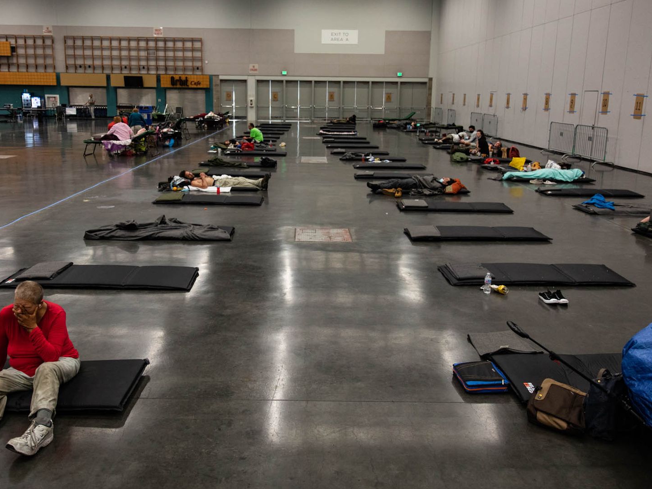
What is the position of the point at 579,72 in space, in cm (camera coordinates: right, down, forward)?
(785, -533, 1775)

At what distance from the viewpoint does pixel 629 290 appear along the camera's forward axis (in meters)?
6.23

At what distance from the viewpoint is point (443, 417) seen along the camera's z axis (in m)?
3.72

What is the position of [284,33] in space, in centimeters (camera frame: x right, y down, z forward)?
(-265, -1346, 3625)

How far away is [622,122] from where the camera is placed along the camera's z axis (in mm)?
15508

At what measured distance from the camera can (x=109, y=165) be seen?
50.4 ft

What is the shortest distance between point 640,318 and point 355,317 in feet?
8.89

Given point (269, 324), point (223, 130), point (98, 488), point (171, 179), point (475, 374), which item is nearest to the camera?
point (98, 488)

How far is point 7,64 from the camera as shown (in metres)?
35.1

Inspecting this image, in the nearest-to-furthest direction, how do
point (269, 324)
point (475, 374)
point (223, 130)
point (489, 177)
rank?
1. point (475, 374)
2. point (269, 324)
3. point (489, 177)
4. point (223, 130)

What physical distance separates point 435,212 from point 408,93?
98.0 ft

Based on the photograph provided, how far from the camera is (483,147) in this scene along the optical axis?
18.4m

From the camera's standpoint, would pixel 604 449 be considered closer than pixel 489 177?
Yes

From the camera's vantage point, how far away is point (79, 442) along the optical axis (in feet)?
11.0

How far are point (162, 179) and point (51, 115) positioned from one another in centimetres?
2904

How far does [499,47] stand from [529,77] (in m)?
3.94

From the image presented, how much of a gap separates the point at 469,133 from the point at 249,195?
40.6 ft

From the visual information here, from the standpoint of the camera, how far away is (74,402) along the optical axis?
361cm

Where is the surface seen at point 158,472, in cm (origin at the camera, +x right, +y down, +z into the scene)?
(-92, 125, 311)

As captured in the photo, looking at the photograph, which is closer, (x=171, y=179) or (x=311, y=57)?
(x=171, y=179)

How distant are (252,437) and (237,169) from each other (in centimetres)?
1155

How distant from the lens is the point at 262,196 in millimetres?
11068

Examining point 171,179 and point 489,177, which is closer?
point 171,179
